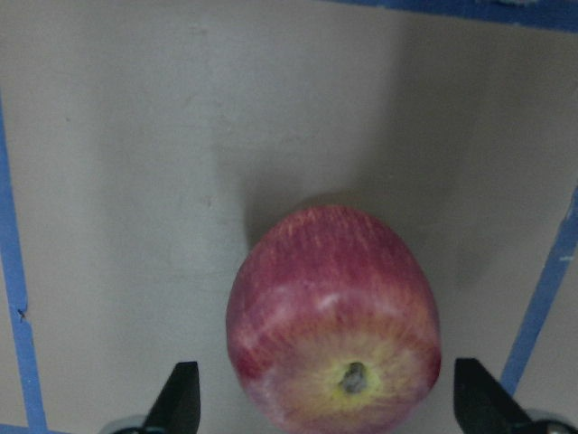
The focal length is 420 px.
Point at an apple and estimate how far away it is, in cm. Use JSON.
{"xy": [334, 323], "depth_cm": 12.0}
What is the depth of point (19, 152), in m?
0.17
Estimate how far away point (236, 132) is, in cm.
16.3
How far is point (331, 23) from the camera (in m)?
0.15
